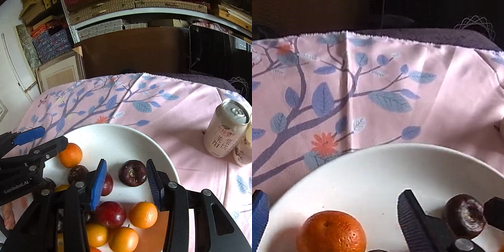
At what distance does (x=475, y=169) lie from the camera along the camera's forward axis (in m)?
0.222

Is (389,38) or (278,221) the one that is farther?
(389,38)

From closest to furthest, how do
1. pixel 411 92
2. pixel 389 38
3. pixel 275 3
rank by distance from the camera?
pixel 411 92, pixel 389 38, pixel 275 3

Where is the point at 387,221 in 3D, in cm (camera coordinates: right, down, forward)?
(1.0, 7.8, 19.8)

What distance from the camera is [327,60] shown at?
331mm

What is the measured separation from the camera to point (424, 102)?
12.49 inches

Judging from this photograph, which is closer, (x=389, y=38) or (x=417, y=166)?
(x=417, y=166)

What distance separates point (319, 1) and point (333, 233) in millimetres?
892

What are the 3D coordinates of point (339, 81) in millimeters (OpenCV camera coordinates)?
(-46, -54, 305)

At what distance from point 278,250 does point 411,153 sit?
134 millimetres

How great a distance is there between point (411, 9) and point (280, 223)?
954mm

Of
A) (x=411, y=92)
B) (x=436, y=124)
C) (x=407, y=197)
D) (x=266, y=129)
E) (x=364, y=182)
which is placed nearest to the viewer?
(x=407, y=197)

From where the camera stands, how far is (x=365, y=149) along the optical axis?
8.23 inches

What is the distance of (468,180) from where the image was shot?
0.727 ft

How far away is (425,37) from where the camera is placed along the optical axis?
451mm

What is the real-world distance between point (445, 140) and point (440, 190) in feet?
0.249

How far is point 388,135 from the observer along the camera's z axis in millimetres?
268

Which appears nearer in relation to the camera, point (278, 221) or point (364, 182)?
point (278, 221)

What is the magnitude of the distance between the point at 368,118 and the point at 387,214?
11.3 cm

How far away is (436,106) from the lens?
0.317 m

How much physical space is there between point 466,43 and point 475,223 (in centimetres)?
38.3

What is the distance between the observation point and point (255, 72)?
0.298 meters

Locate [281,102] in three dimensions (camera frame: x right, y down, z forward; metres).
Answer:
(-0.108, -0.027, 0.270)
